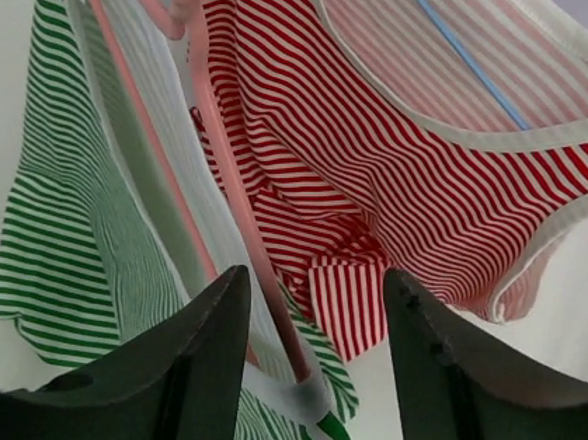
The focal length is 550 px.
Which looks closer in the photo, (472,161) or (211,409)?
(211,409)

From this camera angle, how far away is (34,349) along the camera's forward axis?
0.49 metres

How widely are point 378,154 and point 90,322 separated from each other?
292mm

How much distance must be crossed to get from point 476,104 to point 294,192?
239 mm

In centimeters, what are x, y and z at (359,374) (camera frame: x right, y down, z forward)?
(6.4, 14.9, 52.4)

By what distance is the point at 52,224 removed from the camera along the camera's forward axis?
0.49m

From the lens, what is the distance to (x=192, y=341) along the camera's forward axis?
0.10 metres

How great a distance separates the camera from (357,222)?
20.21 inches

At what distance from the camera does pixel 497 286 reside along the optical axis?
0.34 metres

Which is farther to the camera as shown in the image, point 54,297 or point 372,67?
point 54,297

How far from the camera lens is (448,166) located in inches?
13.33

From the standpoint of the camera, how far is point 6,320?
0.49m

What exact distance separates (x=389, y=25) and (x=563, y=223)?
0.491 ft

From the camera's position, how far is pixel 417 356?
106 millimetres

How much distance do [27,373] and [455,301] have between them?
37.3cm

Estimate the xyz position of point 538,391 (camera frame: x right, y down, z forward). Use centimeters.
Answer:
(3.2, 2.2, 6.9)

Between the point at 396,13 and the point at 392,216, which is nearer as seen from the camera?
the point at 396,13
